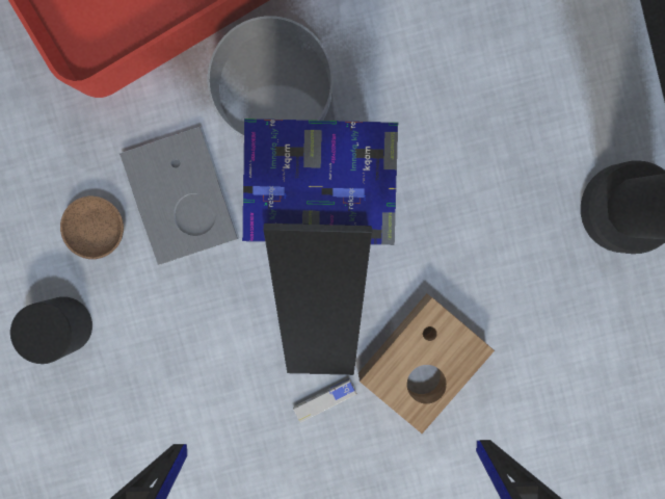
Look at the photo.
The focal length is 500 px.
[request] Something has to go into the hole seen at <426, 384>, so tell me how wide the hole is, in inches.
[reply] ~1.5 in
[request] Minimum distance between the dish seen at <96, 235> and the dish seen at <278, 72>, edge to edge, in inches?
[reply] ~5.3 in
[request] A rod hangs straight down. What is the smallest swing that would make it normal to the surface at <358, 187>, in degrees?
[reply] ~0 deg
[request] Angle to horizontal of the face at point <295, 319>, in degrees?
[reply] ~52 deg
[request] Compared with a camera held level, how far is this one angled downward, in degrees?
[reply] ~87 deg
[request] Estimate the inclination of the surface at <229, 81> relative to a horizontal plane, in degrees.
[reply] ~0 deg
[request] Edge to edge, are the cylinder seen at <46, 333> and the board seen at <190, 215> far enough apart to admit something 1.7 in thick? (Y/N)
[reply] Y
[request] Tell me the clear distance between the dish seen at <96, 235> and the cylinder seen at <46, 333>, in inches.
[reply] ~1.8 in
